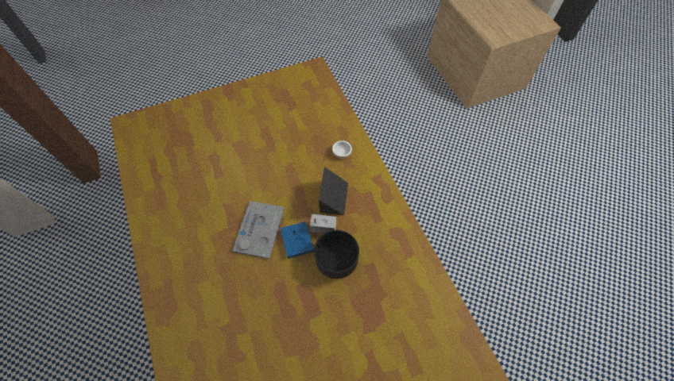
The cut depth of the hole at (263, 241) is 0.5 centimeters.
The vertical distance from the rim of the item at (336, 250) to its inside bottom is 5.4 centimeters.
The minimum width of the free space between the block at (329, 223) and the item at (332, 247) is 1.1 centimeters.
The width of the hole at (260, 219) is 2.5 centimeters.
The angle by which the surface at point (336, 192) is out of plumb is 42°.
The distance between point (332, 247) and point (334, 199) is 14.0 centimeters.
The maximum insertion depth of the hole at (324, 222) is 0.4 centimeters.
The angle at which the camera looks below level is 60°.
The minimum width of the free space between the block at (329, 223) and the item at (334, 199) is 2.9 centimeters.
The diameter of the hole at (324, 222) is 1.8 centimeters.
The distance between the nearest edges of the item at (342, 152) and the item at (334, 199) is 8.2 centimeters.
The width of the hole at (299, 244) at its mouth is 3.8 centimeters.
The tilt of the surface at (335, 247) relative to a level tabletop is 0°.
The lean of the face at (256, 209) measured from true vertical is 90°.
